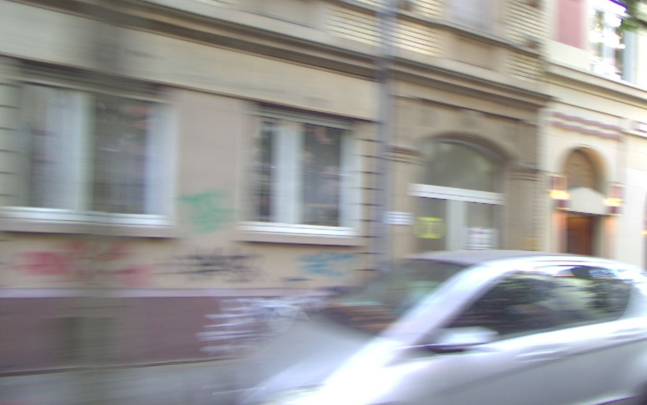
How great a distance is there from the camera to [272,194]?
8.42 m

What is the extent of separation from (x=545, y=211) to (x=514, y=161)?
124 cm

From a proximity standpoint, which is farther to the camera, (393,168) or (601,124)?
(601,124)

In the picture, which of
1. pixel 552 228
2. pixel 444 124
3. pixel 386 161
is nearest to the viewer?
pixel 386 161

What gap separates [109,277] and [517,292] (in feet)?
9.68

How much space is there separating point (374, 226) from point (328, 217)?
2.32ft

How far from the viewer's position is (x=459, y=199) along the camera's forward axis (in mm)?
11512

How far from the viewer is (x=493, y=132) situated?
946 centimetres

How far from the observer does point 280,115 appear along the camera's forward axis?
8.23 metres

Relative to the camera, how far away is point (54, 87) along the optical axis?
7.47m

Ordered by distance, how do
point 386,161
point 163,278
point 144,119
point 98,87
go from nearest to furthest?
point 98,87
point 163,278
point 144,119
point 386,161

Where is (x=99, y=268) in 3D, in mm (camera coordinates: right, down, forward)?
(-1342, 391, 3494)

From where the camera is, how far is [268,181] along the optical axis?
27.6 ft

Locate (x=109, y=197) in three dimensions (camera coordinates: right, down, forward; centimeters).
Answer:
(-129, -2, 356)

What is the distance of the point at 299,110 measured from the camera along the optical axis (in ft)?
27.5

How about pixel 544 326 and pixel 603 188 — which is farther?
pixel 603 188

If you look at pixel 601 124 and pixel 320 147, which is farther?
pixel 601 124

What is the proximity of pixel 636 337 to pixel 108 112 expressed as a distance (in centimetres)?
404

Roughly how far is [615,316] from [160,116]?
5939 mm

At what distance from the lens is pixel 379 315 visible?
11.5ft

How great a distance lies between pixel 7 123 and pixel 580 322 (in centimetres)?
657

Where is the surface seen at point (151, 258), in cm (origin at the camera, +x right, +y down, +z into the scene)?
(-213, 70, 718)

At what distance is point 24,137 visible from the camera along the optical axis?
287 inches
